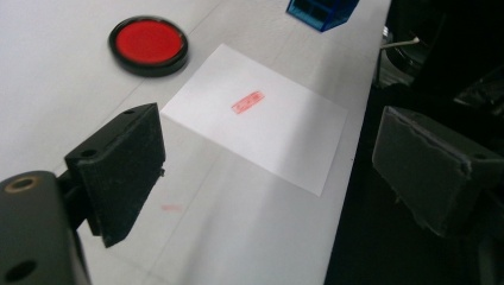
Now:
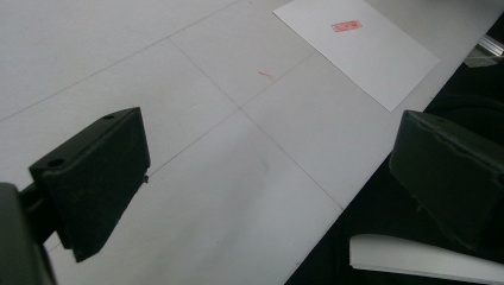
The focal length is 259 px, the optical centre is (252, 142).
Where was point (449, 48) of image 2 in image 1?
[352, 92]
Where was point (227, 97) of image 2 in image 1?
[128, 264]
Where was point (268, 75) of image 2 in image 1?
[173, 206]
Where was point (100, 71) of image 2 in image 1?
out of view
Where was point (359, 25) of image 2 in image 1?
[261, 96]
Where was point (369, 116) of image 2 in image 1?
[300, 212]
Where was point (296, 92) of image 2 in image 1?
[213, 215]
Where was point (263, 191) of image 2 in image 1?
out of view
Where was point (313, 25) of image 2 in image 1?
[211, 114]
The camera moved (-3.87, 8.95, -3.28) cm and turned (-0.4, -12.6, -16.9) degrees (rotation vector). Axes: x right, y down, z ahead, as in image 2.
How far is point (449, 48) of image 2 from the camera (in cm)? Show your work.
Same point in image 1: (352, 92)
Lens distortion: small
Corrected for the turn = (352, 92) rotated by (0.4, 12.6, 16.9) degrees = (437, 128)
Parallax in y = 128 − 48 = 80 px
Pixels from centre = 128 − 142 = -14 px
Depth = (focal length × move down − pixels from centre × move ahead) / parallax = (259 × 8.95 − (-14) × (-3.28)) / 80 = (2318.05 − 45.92) / 80 = 2272.13 / 80 = 28.4 cm
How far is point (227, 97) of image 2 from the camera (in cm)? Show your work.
Same point in image 1: (128, 264)
Lens distortion: small
Corrected for the turn = (128, 264) rotated by (0.4, 12.6, 16.9) degrees = (166, 222)
Parallax in y = 222 − 97 = 125 px
Pixels from centre = 222 − 142 = 80 px
Depth = (focal length × move down − pixels from centre × move ahead) / parallax = (259 × 8.95 − 80 × (-3.28)) / 125 = (2318.05 − (-262.4)) / 125 = 2580.45 / 125 = 20.6 cm
